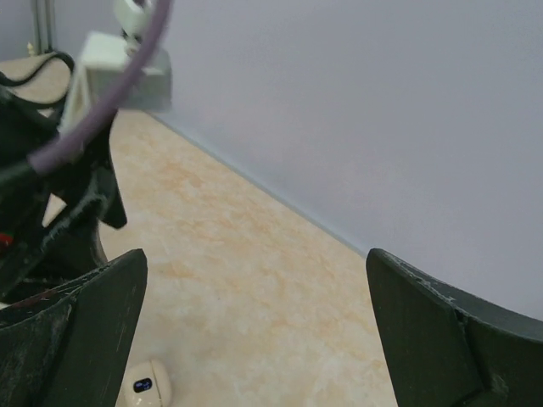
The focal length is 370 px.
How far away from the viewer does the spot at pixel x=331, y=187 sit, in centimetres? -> about 66.0 cm
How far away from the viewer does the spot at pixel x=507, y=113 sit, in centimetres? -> about 48.2 cm
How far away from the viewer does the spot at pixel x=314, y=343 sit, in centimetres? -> about 49.9 cm
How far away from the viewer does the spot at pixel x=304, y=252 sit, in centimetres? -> about 61.7 cm
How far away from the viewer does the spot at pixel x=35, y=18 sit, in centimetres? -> about 77.5 cm
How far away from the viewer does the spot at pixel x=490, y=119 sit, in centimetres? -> about 49.5 cm
